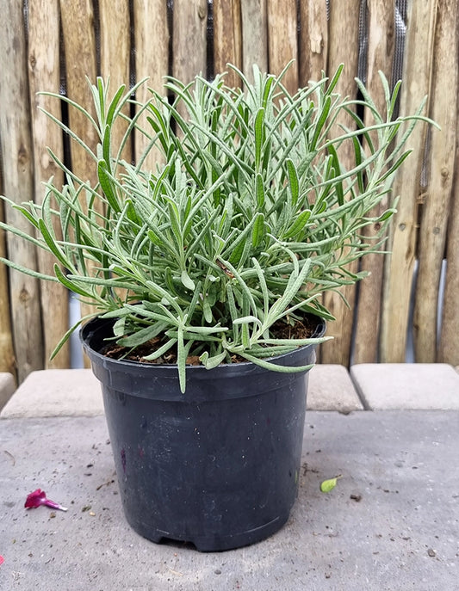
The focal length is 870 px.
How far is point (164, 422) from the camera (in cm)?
56.9
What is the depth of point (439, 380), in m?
0.85
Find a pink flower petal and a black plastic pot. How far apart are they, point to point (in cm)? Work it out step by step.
Pink flower petal: at (41, 501), depth ~ 64.8 cm
Black plastic pot: at (203, 444), depth ~ 57.0 cm
Offset across the image ~ 13.6 cm
Depth offset = 64.8 - 57.0 = 7.8 cm
Total distance = sqrt(offset across the image**2 + depth offset**2) = sqrt(13.6**2 + 7.8**2) = 15.7 cm
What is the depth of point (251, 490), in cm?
58.6
